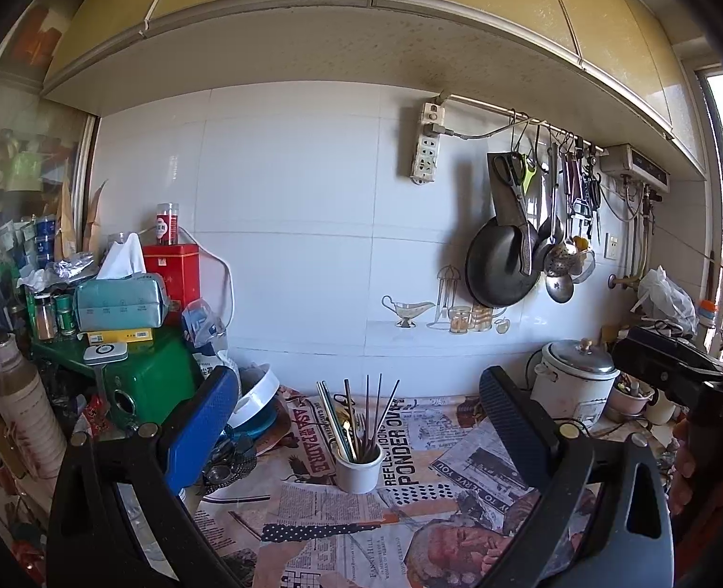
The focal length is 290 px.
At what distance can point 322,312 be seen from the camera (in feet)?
2.301

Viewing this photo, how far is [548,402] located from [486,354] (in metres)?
0.238

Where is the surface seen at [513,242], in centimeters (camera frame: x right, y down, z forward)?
(35.5, -11.9, 60.5)

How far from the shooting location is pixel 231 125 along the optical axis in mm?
579

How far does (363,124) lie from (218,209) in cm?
40.3

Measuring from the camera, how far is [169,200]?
0.605 metres

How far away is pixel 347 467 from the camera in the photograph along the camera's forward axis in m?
0.453

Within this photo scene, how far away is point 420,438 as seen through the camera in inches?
25.95

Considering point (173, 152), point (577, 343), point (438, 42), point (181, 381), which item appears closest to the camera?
point (438, 42)

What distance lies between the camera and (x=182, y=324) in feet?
1.736

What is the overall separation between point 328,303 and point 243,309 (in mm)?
216

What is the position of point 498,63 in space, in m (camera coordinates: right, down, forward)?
(0.275, -0.454, 0.392)

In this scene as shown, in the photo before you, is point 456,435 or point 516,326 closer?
point 456,435

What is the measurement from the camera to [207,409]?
8.9cm

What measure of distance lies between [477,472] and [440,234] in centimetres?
57.1

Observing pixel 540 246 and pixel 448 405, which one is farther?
pixel 448 405

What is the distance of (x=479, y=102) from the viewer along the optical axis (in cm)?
55.4

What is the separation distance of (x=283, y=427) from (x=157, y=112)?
0.910 meters

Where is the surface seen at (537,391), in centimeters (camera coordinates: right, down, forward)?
(50.2, 28.2, 68.8)

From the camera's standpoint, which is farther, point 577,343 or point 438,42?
point 577,343

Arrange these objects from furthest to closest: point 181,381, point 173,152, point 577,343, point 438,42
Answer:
point 577,343, point 173,152, point 181,381, point 438,42

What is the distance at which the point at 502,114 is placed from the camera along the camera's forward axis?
56.4 centimetres

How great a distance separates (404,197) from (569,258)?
474 millimetres
